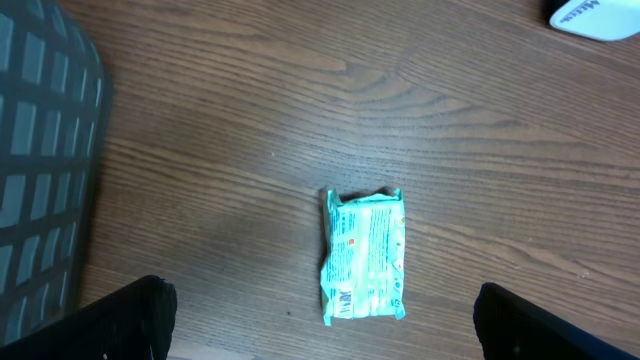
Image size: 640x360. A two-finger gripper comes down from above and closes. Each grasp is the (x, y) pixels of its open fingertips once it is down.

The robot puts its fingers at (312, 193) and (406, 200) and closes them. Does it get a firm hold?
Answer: No

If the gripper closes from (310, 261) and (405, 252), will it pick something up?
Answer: Yes

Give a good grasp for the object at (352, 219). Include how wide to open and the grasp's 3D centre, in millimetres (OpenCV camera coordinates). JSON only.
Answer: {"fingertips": [[314, 276], [405, 293]], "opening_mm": 90, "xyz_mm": [37, 97, 304]}

